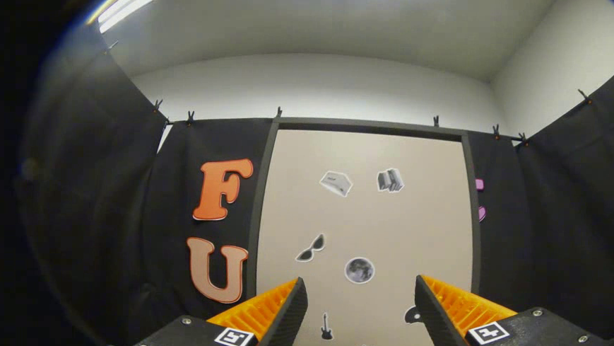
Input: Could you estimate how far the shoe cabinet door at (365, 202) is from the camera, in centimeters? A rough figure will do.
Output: 36 cm.
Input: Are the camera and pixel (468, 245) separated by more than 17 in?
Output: No.
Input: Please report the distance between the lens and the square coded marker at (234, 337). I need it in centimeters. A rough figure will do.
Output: 7 cm.
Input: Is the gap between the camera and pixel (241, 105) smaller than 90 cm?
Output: No.
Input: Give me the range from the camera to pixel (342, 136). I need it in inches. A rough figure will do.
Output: 16 in.
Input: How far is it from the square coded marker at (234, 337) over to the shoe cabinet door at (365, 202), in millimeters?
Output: 319 mm.
